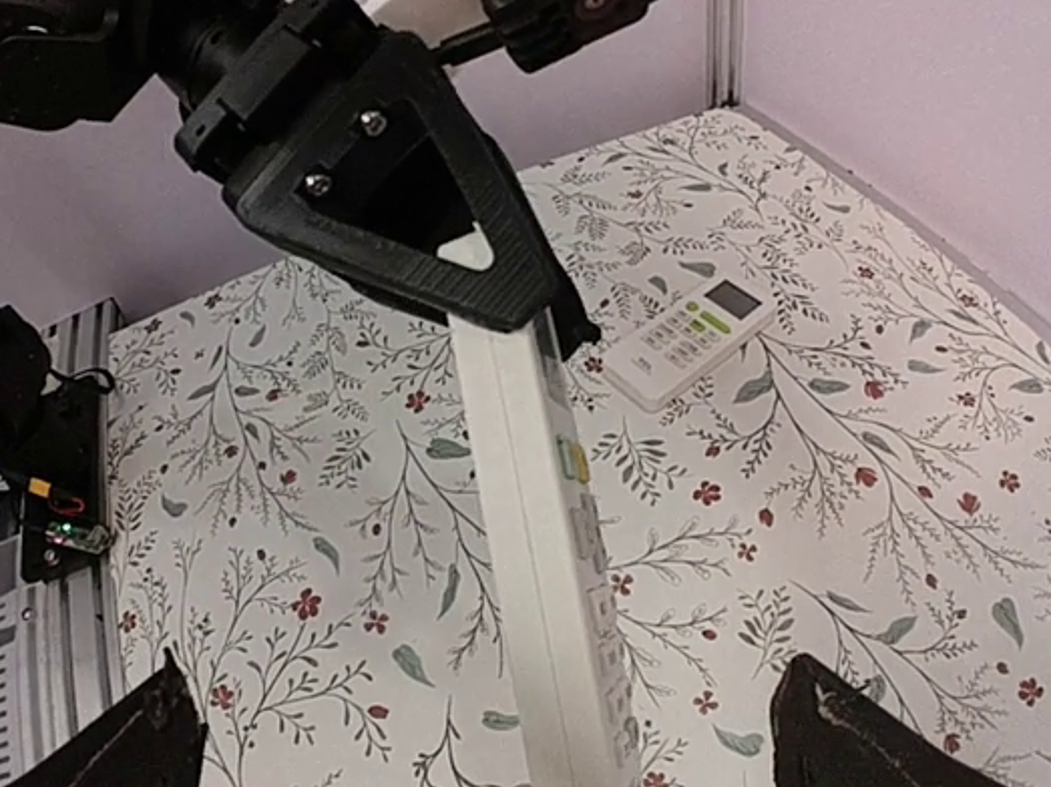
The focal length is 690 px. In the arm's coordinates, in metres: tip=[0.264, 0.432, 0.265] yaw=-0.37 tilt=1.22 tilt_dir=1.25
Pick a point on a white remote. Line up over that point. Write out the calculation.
White remote: pixel (694, 336)
Going straight down, the gripper lands at: (519, 767)
Error right in the image ≈ 0.119 m
Error up in the image ≈ 0.301 m
Image right, in the arm's axes = (cos(yaw), sin(yaw)) = (cos(-0.37), sin(-0.37)) = (0.932, -0.362)
Image up, in the arm's axes = (-sin(yaw), cos(yaw)) = (0.362, 0.932)
Move = error right × image right + error up × image up = 0.119 × (0.932, -0.362) + 0.301 × (0.362, 0.932) = (0.220, 0.237) m
Goal = tip + move = (0.264, 0.432) + (0.220, 0.237) = (0.484, 0.669) m
Length of the move = √(0.220² + 0.237²) = 0.323 m
Lined up before the move (within 0.02 m)? 0.323 ≥ 0.02, so no
